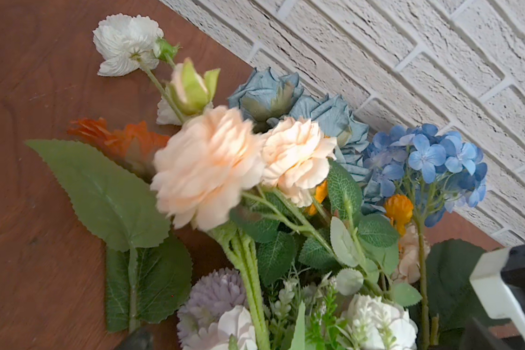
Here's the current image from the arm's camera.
Centering the tool tip on the peach roses @ <209, 165> calls for a sideways translation of 5.0 cm to the left.
Along where the gripper points, the separation between its tips and the peach roses @ <209, 165> is 8.5 cm.
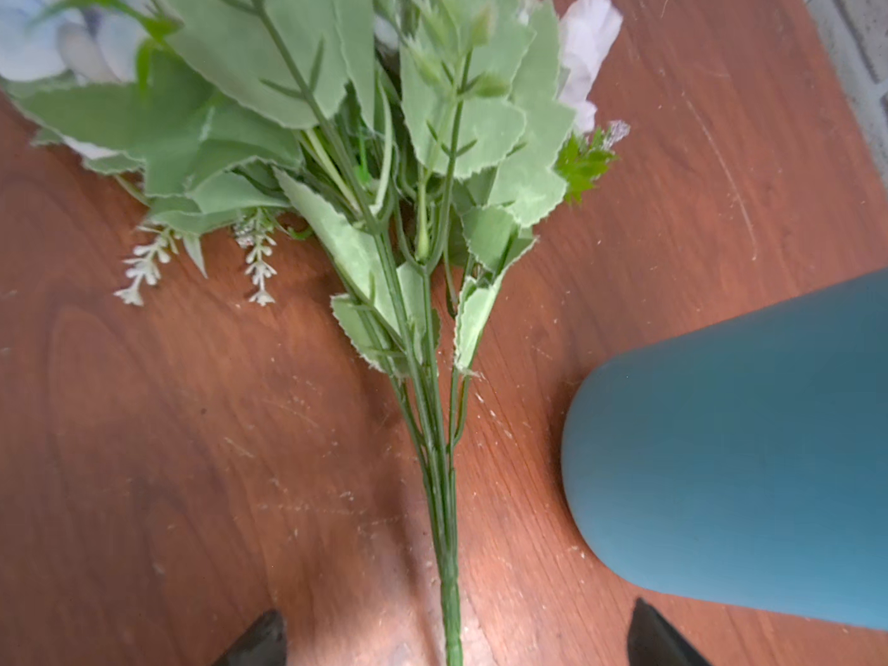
Centering the tool tip on the teal cylindrical vase @ <816, 449> calls for a sideways translation of 8.4 cm to the right.
Along where the gripper points, the separation between its tips and the teal cylindrical vase @ <816, 449> is 2.0 cm.
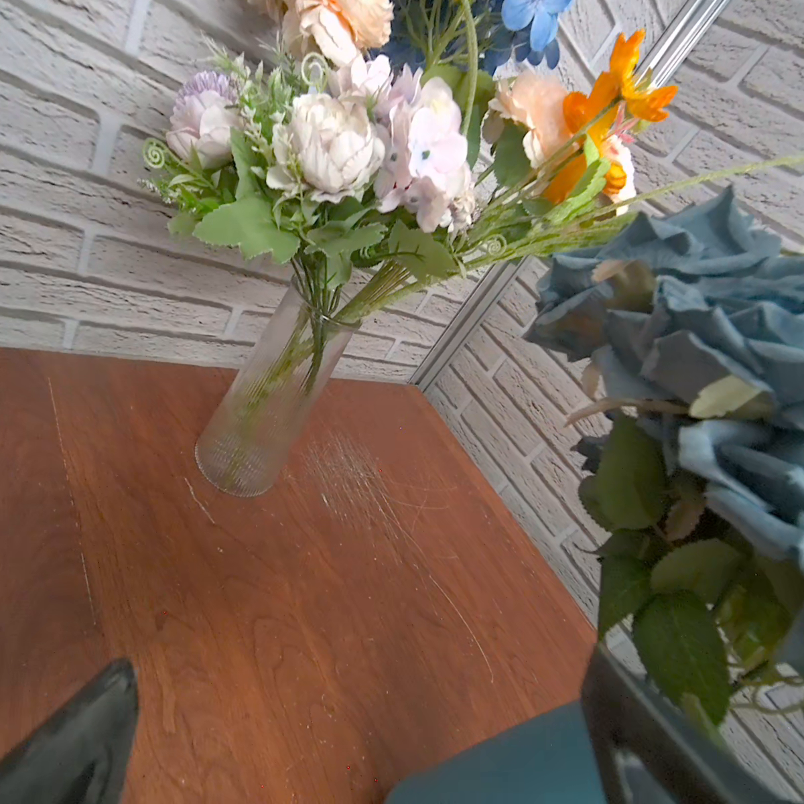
Centering the tool tip on the teal vase @ <496, 766> calls for a sideways translation of 7.7 cm to the right.
Along where the gripper points, the separation between its tips and the teal vase @ <496, 766> is 8.2 cm.
